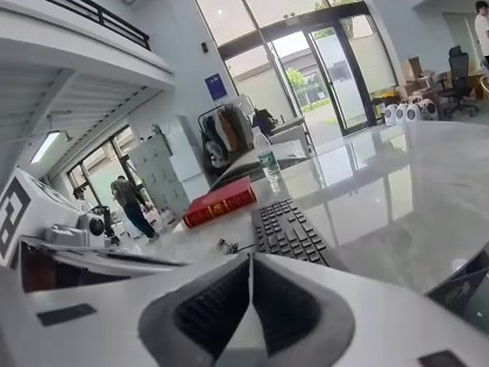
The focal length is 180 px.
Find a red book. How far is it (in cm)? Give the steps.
Location: (233, 196)
Opposite edges: (184, 217), (252, 188)
Size in the image = √((252 − 184)² + (217 − 188)²) = 74 px
Physical size ≈ 26.0 cm
Depth = focal length × physical size / size in the image = 180 × 26.0 / 74 = 63.2 cm
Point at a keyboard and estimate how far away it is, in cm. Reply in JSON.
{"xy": [283, 231], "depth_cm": 35.5}
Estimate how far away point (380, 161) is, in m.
0.48
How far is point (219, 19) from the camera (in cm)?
304.5
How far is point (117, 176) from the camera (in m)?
4.04
